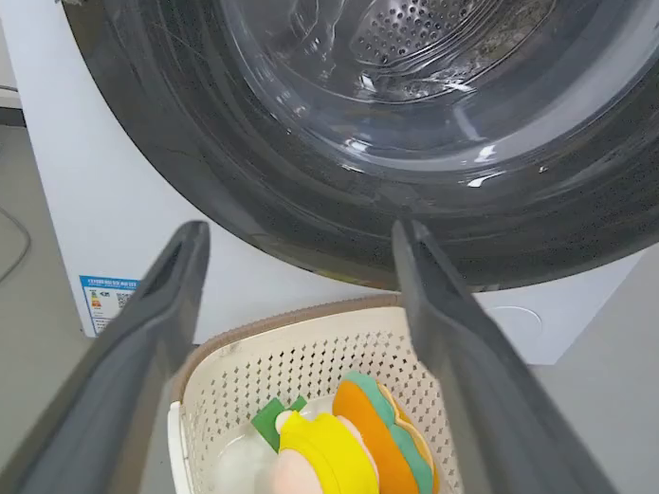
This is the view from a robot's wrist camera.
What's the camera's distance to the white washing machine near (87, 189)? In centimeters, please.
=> The camera is 41.9 cm from the white washing machine near (87, 189).
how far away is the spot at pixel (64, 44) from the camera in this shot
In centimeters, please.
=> Roughly 32.7 cm.
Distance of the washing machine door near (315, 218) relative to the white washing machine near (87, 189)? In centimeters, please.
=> About 21.4 cm.
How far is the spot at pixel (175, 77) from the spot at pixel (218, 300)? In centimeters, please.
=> Just about 26.9 cm.
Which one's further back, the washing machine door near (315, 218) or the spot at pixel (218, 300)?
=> The spot at pixel (218, 300), I'd say.
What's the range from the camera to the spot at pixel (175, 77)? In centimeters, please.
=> About 32.7 cm.
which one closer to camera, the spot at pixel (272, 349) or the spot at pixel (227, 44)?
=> Going with the spot at pixel (227, 44).
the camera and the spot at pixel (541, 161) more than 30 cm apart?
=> Yes.
